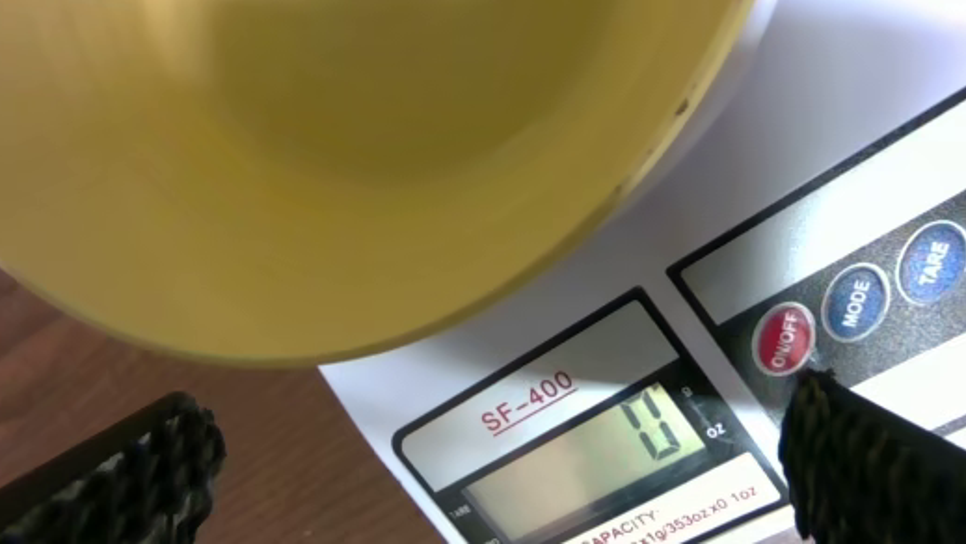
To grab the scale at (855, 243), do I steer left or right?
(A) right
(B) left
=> (A)
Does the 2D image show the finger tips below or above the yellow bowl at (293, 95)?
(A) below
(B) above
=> (A)
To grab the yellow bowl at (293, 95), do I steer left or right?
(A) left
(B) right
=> (A)
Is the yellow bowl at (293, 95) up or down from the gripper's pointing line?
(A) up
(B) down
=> (A)
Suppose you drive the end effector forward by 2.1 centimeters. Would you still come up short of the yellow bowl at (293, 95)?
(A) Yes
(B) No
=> (A)
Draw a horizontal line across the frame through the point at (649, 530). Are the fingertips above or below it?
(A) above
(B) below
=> (A)
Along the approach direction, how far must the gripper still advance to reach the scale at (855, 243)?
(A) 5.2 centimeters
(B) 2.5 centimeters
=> (B)
